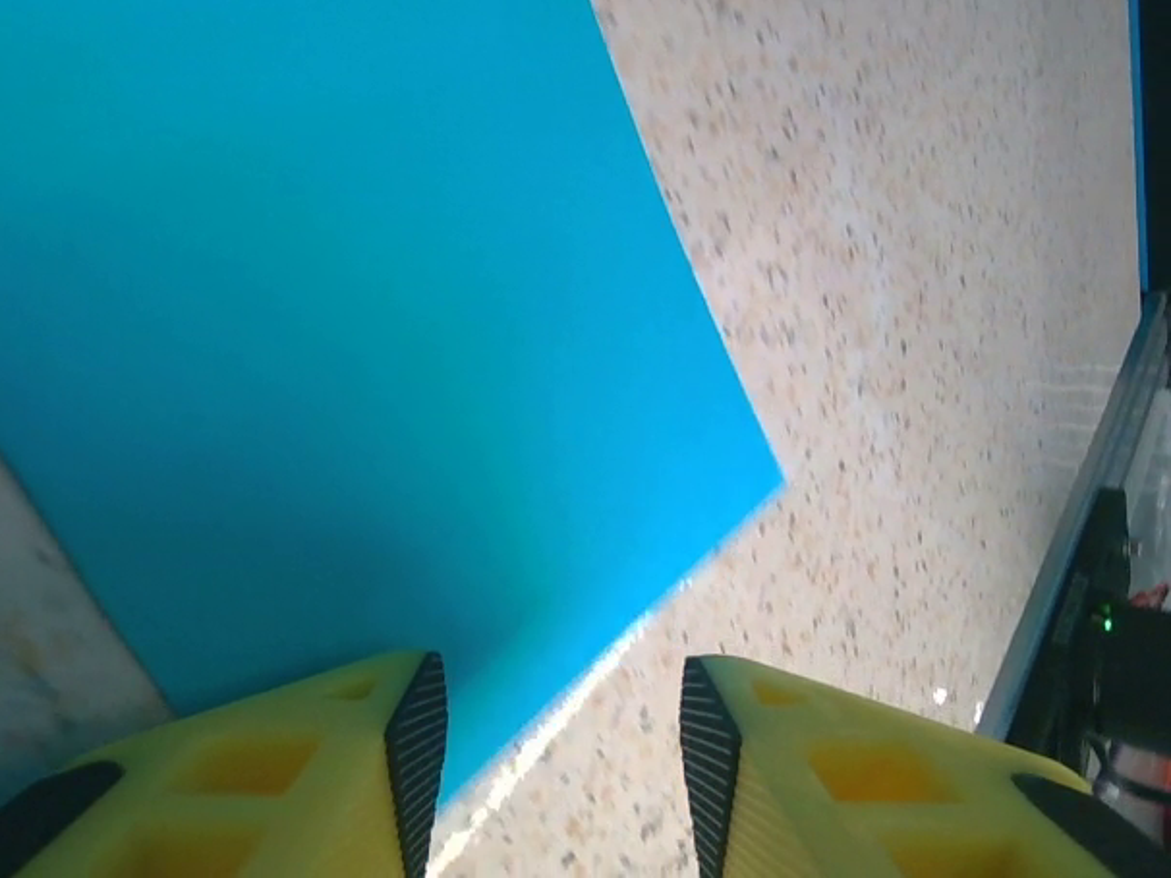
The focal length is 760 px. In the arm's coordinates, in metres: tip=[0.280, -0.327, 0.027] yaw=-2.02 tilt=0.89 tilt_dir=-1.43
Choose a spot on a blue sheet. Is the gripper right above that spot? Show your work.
Blue sheet: pixel (323, 321)
Going straight down, the gripper lands at: (473, 654)
Offset right in the image ≈ -0.023 m
Offset up in the image ≈ 0.045 m
Image right, in the arm's axes = (cos(yaw), sin(yaw)) = (cos(-2.02), sin(-2.02)) = (-0.434, -0.901)
Image up, in the arm's axes = (-sin(yaw), cos(yaw)) = (0.901, -0.434)
Move = offset right × image right + offset up × image up = -0.023 × (-0.434, -0.901) + 0.045 × (0.901, -0.434) = (0.051, 0.001) m
Target = tip + move = (0.280, -0.327) + (0.051, 0.001) = (0.331, -0.326) m
Distance to move = √(0.051² + 0.001²) = 0.051 m
Lined up (within 0.02 m)? 0.051 ≥ 0.02, so no
